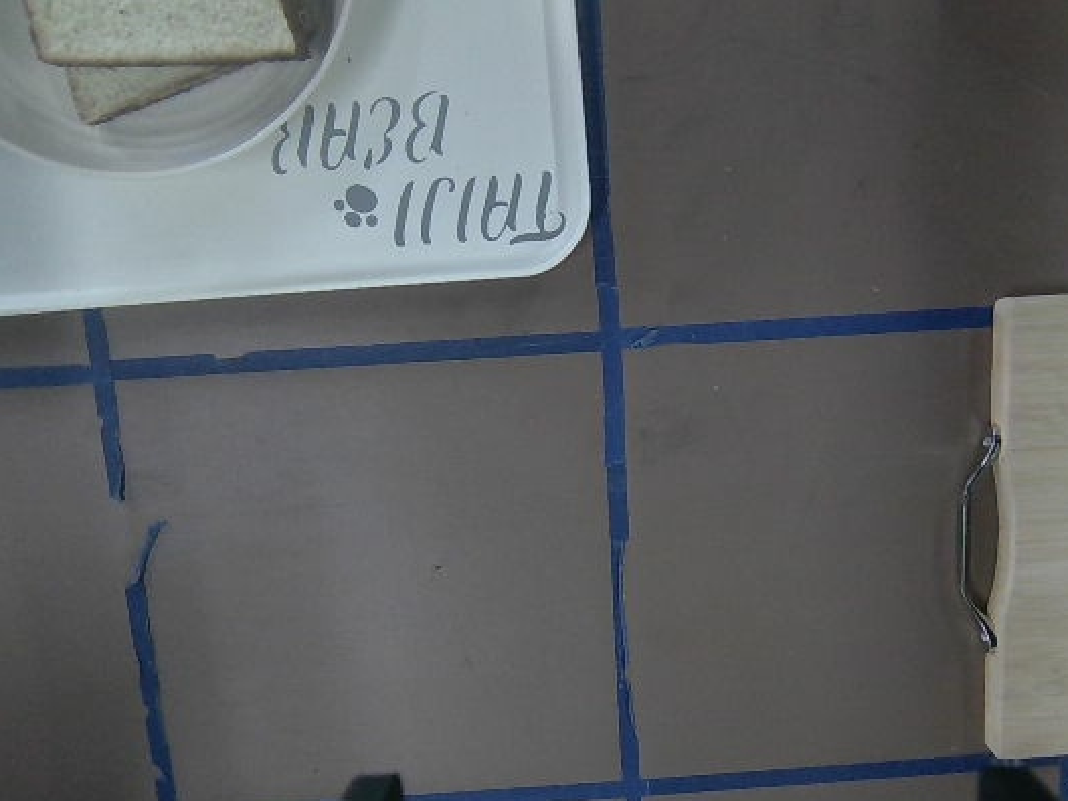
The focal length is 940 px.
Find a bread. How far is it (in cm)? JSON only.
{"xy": [96, 15], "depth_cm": 39.1}
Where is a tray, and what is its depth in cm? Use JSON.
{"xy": [429, 166], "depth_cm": 43.9}
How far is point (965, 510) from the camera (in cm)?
47.7
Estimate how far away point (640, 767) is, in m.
0.502
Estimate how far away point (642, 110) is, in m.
0.439
